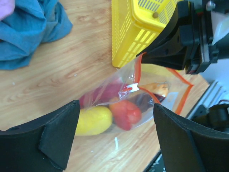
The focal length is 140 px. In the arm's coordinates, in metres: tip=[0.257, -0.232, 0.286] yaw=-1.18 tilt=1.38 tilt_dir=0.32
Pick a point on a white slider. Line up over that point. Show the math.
White slider: pixel (133, 87)
Going straight down, the gripper lands at: (86, 132)
Error right in the image ~ 0.029 m
Error up in the image ~ 0.034 m
Image right, in the arm's axes = (cos(yaw), sin(yaw)) = (cos(-1.18), sin(-1.18)) = (0.381, -0.925)
Image up, in the arm's axes = (-sin(yaw), cos(yaw)) = (0.925, 0.381)
Move = error right * image right + error up * image up = 0.029 * (0.381, -0.925) + 0.034 * (0.925, 0.381) = (0.042, -0.014) m
Target = tip + move = (0.257, -0.232) + (0.042, -0.014) = (0.299, -0.246) m
Length of the move = sqrt(0.042**2 + (-0.014)**2) = 0.044 m
Lined up already (within 0.02 m)? 0.044 >= 0.02, so no
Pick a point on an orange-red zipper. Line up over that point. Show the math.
Orange-red zipper: pixel (137, 72)
Going straight down, the gripper lands at: (86, 132)
Error right in the image ~ 0.036 m
Error up in the image ~ 0.059 m
Image right, in the arm's axes = (cos(yaw), sin(yaw)) = (cos(-1.18), sin(-1.18)) = (0.381, -0.925)
Image up, in the arm's axes = (-sin(yaw), cos(yaw)) = (0.925, 0.381)
Move = error right * image right + error up * image up = 0.036 * (0.381, -0.925) + 0.059 * (0.925, 0.381) = (0.068, -0.011) m
Target = tip + move = (0.257, -0.232) + (0.068, -0.011) = (0.325, -0.243) m
Length of the move = sqrt(0.068**2 + (-0.011)**2) = 0.069 m
Lined up already (within 0.02 m)? 0.069 >= 0.02, so no
